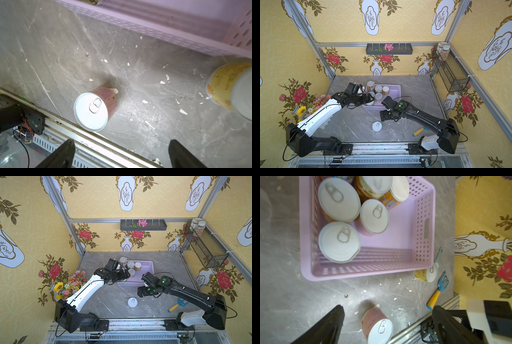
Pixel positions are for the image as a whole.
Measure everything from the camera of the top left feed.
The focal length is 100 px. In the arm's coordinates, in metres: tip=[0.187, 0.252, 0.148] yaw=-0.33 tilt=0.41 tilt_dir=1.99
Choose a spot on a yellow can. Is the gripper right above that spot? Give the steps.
Yellow can: at (227, 93)
Going straight down, the gripper lands at: (138, 99)
Offset right in the picture ≈ 0.128 m
Offset up in the picture ≈ 0.036 m
Picture right, in the arm's axes = (cos(yaw), sin(yaw)) = (cos(-0.33), sin(-0.33)) = (0.946, -0.324)
Picture up, in the arm's axes = (-sin(yaw), cos(yaw)) = (0.324, 0.946)
Move = offset right * picture right + offset up * picture up = 0.128 * (0.946, -0.324) + 0.036 * (0.324, 0.946) = (0.133, -0.007) m
Target = tip + move = (0.187, 0.252) + (0.133, -0.007) = (0.320, 0.245) m
Length of the move = sqrt(0.133^2 + (-0.007)^2) = 0.133 m
Lined up (within 0.02 m)? 0.133 >= 0.02, so no
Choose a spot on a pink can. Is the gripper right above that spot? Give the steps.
Pink can: at (92, 110)
Going straight down, the gripper lands at: (138, 99)
Offset right in the picture ≈ -0.082 m
Offset up in the picture ≈ -0.011 m
Picture right, in the arm's axes = (cos(yaw), sin(yaw)) = (cos(-0.33), sin(-0.33)) = (0.946, -0.324)
Picture up, in the arm's axes = (-sin(yaw), cos(yaw)) = (0.324, 0.946)
Move = offset right * picture right + offset up * picture up = -0.082 * (0.946, -0.324) + (-0.011) * (0.324, 0.946) = (-0.081, 0.016) m
Target = tip + move = (0.187, 0.252) + (-0.081, 0.016) = (0.106, 0.268) m
Length of the move = sqrt((-0.081)^2 + 0.016^2) = 0.083 m
Lined up (within 0.02 m)? 0.083 >= 0.02, so no
